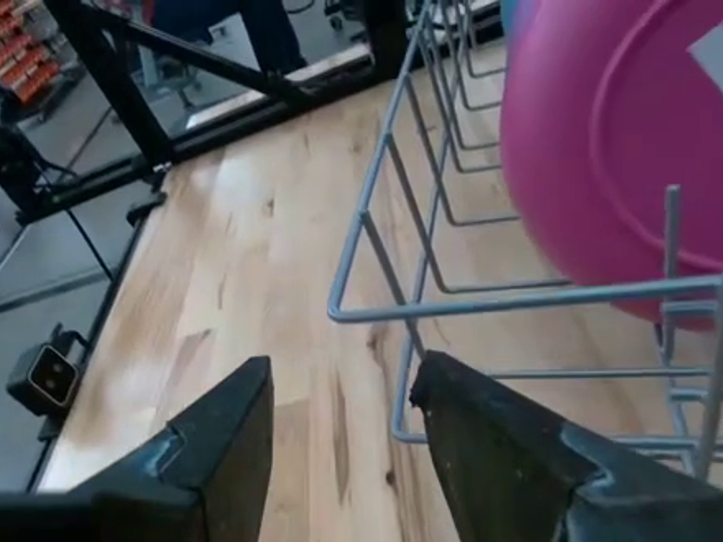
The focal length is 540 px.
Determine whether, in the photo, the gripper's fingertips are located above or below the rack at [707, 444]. Above.
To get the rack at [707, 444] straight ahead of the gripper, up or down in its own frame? Down.
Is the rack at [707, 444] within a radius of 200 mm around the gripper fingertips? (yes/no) Yes.
